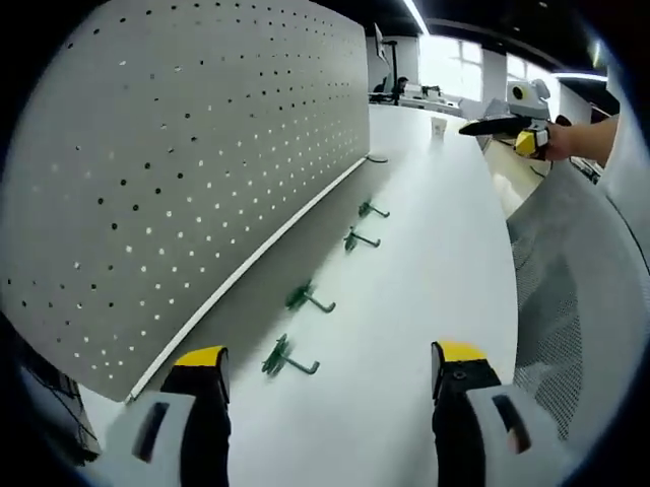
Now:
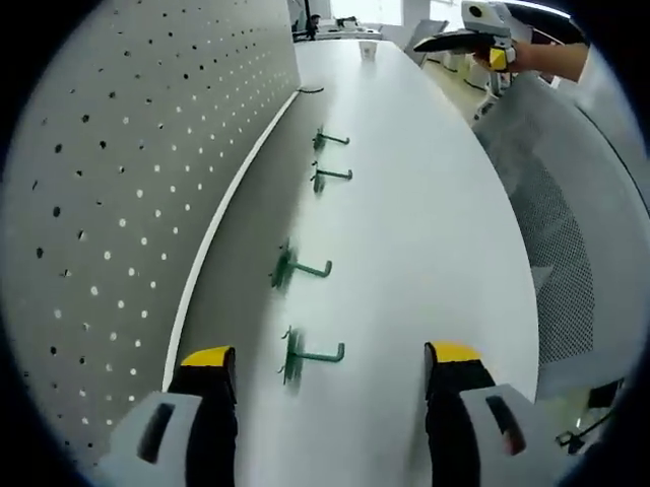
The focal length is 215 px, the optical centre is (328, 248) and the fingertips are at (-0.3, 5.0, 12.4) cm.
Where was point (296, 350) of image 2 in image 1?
[282, 354]
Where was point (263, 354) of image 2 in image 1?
[257, 351]
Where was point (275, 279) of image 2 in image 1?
[290, 302]
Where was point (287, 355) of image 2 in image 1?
[273, 352]
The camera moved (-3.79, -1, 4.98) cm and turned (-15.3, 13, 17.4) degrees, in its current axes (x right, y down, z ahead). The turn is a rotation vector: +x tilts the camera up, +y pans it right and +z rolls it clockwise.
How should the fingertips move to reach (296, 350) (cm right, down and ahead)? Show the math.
In image 1: (282, 354)
Lens distortion: too large to triangulate
Estimated depth: about 15.0 cm
Right of the camera: about -2.5 cm
Down from the camera: about 7.8 cm
From the fingertips = (right, down, depth) - fingertips = (-2.5, 7.8, 15.0) - (-0.3, 5.0, 12.4) = (-2.2, 2.8, 2.6) cm
Between the fingers? no
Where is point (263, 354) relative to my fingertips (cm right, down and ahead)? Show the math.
In image 1: (257, 351)
Lens distortion: too large to triangulate
Estimated depth: about 14.9 cm
Right of the camera: about -5.1 cm
Down from the camera: about 8.3 cm
From the fingertips = (right, down, depth) - fingertips = (-5.1, 8.3, 14.9) - (-0.3, 5.0, 12.4) = (-4.8, 3.3, 2.5) cm
Between the fingers? no
